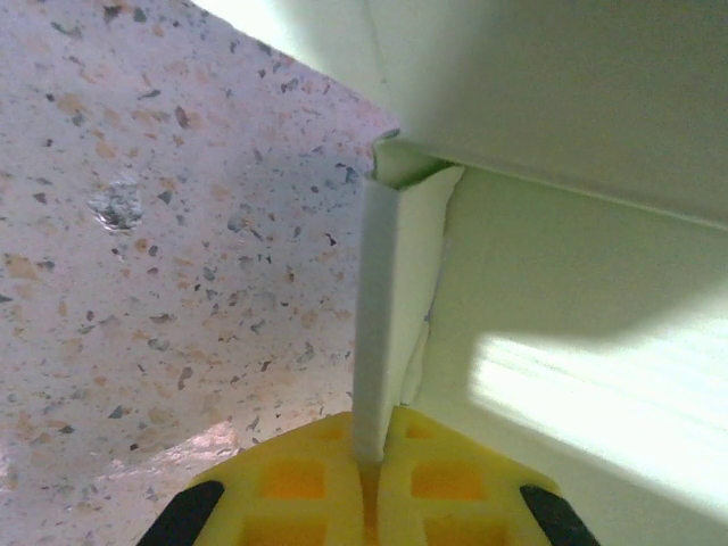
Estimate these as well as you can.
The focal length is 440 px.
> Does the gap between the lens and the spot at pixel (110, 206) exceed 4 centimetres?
Yes.
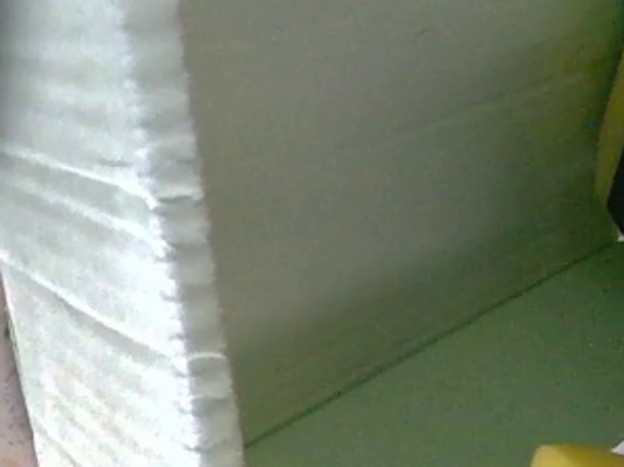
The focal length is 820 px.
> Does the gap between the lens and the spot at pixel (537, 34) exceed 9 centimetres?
Yes.
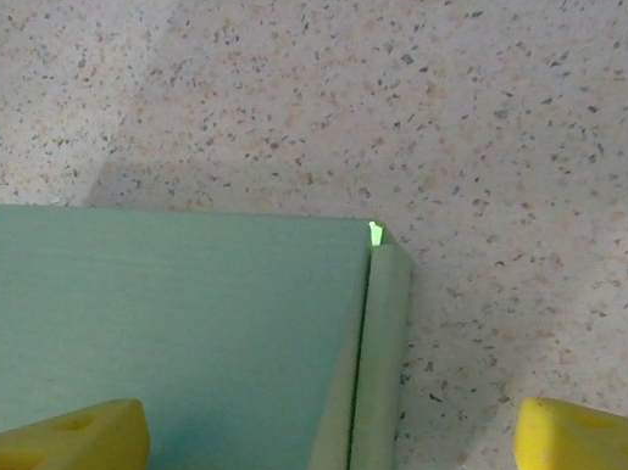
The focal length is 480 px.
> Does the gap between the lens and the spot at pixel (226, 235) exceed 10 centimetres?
Yes.
